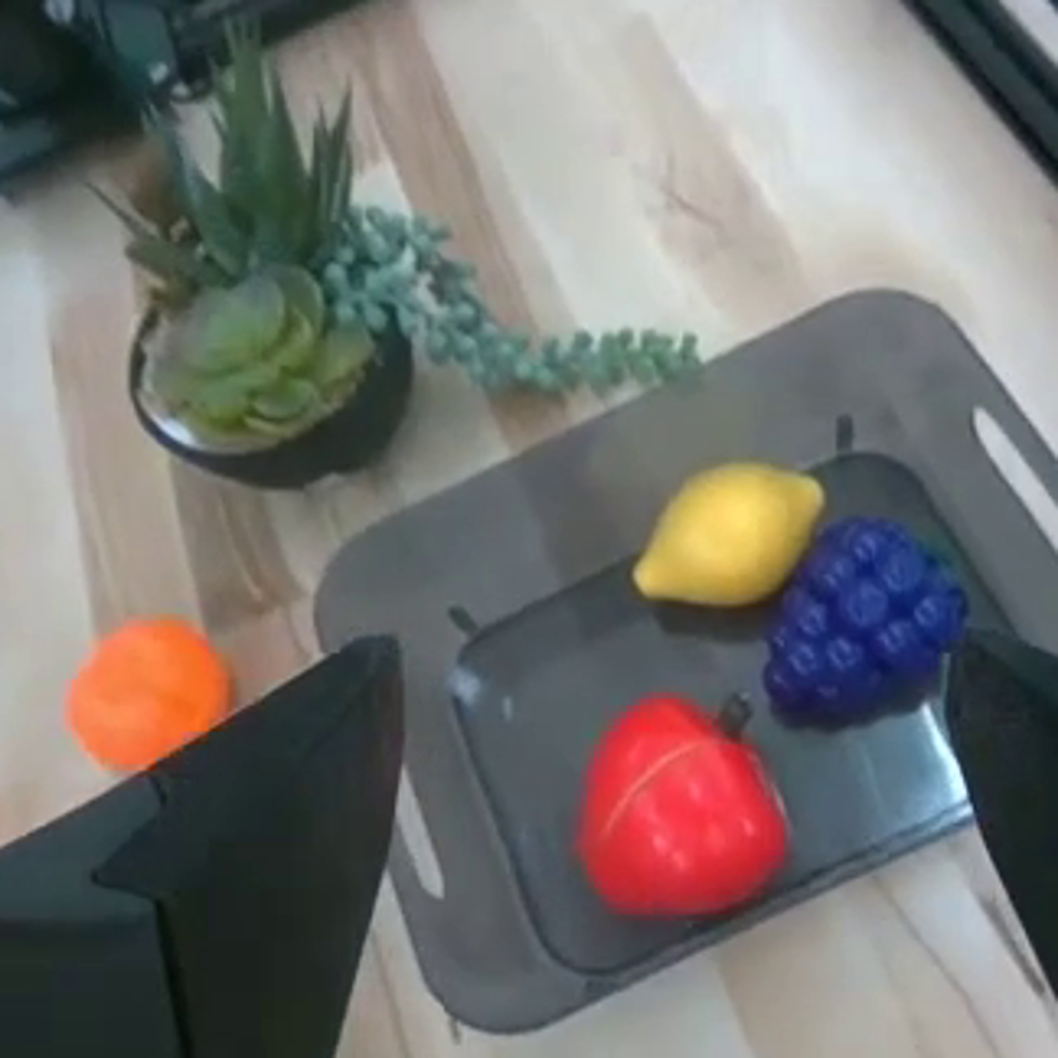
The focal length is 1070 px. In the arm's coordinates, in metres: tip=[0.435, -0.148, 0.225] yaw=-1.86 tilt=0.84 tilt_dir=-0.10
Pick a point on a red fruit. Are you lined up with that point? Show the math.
Red fruit: at (680, 808)
Going straight down, the gripper lands at: (773, 882)
Error right in the picture: about -0.022 m
Error up in the picture: about 0.018 m
Picture right, in the arm's axes = (cos(yaw), sin(yaw)) = (cos(-1.86), sin(-1.86)) = (-0.285, -0.958)
Picture up, in the arm's axes = (-sin(yaw), cos(yaw)) = (0.958, -0.285)
Move = error right * picture right + error up * picture up = -0.022 * (-0.285, -0.958) + 0.018 * (0.958, -0.285) = (0.024, 0.016) m
New position = tip + move = (0.435, -0.148) + (0.024, 0.016) = (0.459, -0.132) m
Length of the move = sqrt(0.024^2 + 0.016^2) = 0.029 m
Lined up (within 0.02 m)? 0.029 >= 0.02, so no
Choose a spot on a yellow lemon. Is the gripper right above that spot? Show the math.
Yellow lemon: at (739, 517)
Going straight down, the gripper lands at: (773, 882)
Error right in the picture: about -0.002 m
Error up in the picture: about 0.104 m
Picture right, in the arm's axes = (cos(yaw), sin(yaw)) = (cos(-1.86), sin(-1.86)) = (-0.285, -0.958)
Picture up, in the arm's axes = (-sin(yaw), cos(yaw)) = (0.958, -0.285)
Move = error right * picture right + error up * picture up = -0.002 * (-0.285, -0.958) + 0.104 * (0.958, -0.285) = (0.100, -0.028) m
New position = tip + move = (0.435, -0.148) + (0.100, -0.028) = (0.535, -0.176) m
Length of the move = sqrt(0.100^2 + (-0.028)^2) = 0.104 m
Lined up (within 0.02 m)? 0.104 >= 0.02, so no
